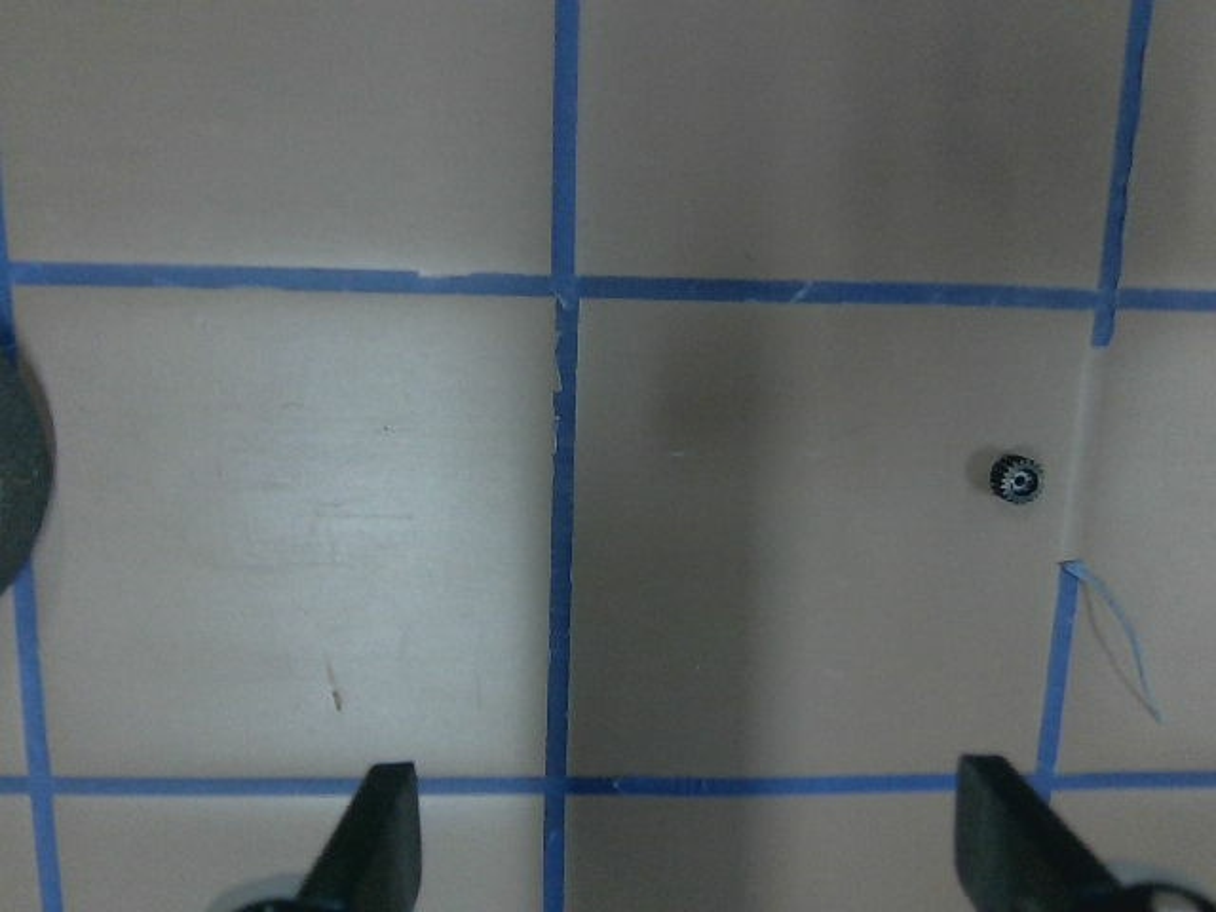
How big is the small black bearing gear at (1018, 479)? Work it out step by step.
True size ≈ 2.4 cm
Endpoints: (990, 479), (1042, 479)
Size in the image = 1042 − 990 = 52 px
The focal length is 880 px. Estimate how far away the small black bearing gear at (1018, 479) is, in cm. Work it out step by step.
Depth = focal length × true size ÷ size in the image = 880 × 2.4 ÷ 52 = 40.6 cm
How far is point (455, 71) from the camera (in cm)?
36.6
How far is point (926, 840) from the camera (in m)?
0.440
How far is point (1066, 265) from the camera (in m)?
0.391
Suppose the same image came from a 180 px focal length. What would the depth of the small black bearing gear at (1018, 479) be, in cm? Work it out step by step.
Depth = focal length × true size ÷ size in the image = 180 × 2.4 ÷ 52 = 8.3 cm
